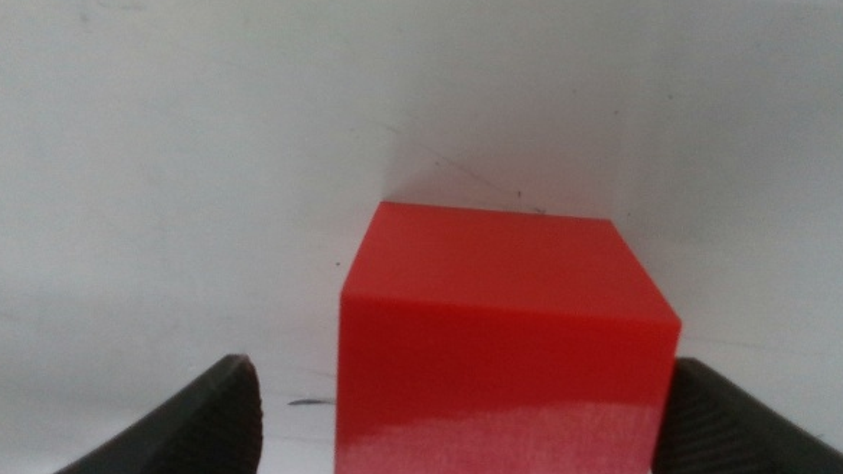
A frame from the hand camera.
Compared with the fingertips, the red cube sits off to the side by 0.3 inches to the right.
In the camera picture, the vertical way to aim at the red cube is up.
